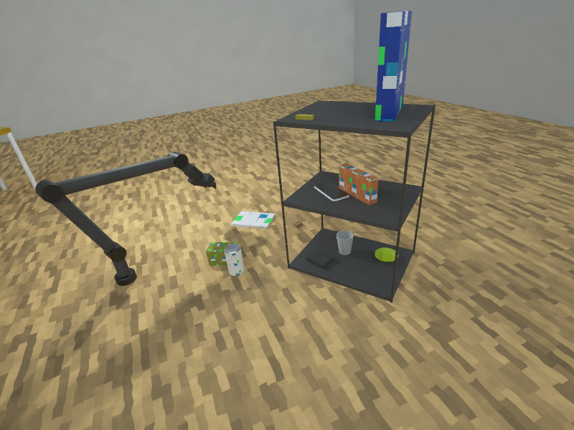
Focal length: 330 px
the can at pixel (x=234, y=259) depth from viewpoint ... 1.31 m
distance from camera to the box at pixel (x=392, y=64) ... 0.88 m
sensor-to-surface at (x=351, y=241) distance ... 1.36 m
